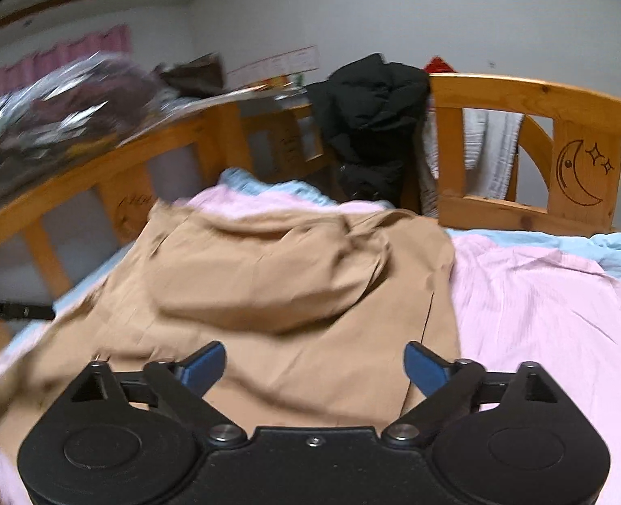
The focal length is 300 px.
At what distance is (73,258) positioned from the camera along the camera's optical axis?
493mm

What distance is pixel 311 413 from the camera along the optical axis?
8.51 inches

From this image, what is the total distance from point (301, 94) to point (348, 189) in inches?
15.71

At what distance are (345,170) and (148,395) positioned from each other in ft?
2.778

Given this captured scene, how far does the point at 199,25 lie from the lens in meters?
2.528

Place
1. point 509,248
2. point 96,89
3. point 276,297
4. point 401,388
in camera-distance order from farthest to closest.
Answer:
point 96,89 → point 509,248 → point 276,297 → point 401,388

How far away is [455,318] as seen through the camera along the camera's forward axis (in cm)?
26.2

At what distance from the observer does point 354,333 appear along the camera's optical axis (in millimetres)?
277

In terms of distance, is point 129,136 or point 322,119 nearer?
point 129,136

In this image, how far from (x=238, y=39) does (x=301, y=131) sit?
2.310m

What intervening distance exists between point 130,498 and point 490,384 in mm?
91

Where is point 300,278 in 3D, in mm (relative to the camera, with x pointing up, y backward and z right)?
(-24, -287, -9)

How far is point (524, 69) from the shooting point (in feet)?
4.089

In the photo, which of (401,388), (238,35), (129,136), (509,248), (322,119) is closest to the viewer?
(401,388)

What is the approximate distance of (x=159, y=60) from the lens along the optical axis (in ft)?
7.924

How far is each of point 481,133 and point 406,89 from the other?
235mm

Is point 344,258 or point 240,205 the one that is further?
point 240,205

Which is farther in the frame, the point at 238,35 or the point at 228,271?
the point at 238,35

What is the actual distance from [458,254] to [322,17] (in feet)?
7.801

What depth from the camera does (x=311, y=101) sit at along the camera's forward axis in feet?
2.968

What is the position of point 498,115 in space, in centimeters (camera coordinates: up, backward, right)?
(38.0, -64.7, 50.1)

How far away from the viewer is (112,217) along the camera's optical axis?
549 mm

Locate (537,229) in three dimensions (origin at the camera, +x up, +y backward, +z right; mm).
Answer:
(43, -379, 355)
